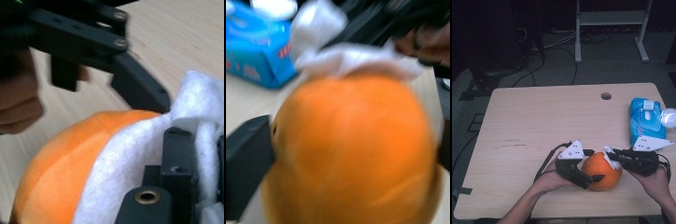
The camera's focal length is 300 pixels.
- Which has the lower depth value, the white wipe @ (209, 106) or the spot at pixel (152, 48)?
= white wipe @ (209, 106)
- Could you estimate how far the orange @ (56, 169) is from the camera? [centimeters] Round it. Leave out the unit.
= 11
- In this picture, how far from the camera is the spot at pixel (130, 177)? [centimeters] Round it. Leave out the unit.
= 9
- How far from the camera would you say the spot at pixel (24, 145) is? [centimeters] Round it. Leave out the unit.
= 33
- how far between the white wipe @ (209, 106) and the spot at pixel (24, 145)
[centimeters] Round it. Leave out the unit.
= 27
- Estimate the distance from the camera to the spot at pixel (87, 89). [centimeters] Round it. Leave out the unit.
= 39
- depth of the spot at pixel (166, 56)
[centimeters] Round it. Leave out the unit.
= 43
